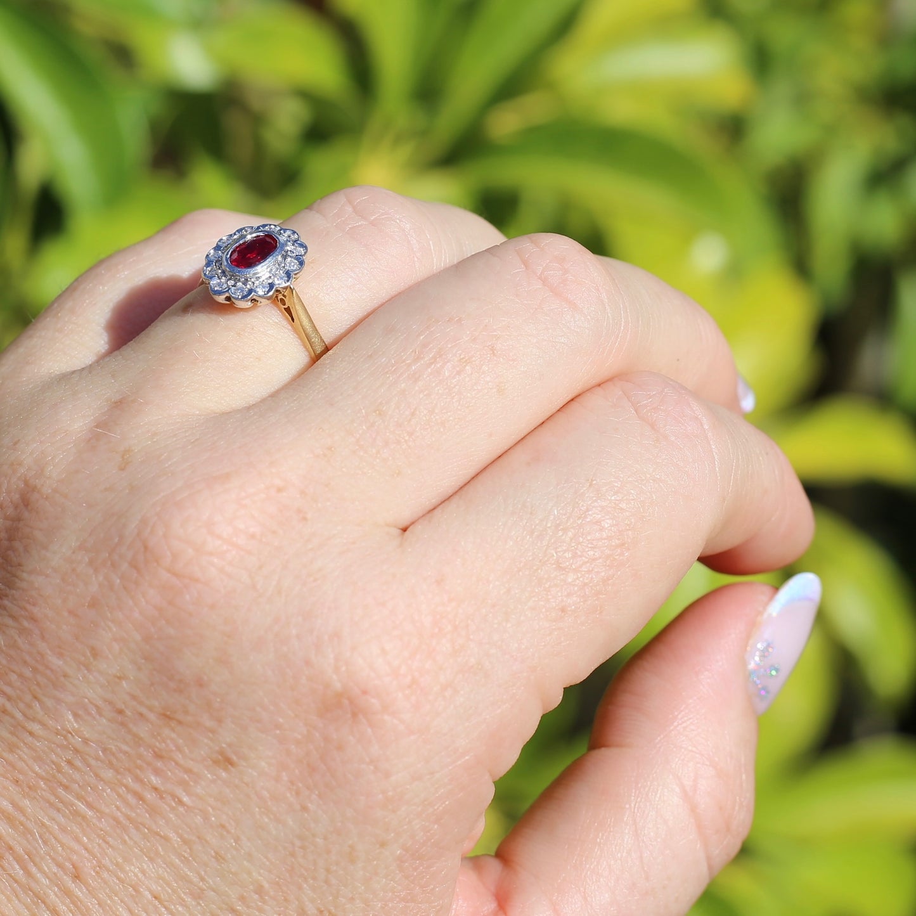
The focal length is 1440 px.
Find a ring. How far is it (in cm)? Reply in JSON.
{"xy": [263, 276], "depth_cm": 18.0}
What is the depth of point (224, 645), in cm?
16.4
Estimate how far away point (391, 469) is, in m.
0.170
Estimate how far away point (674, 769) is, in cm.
18.5
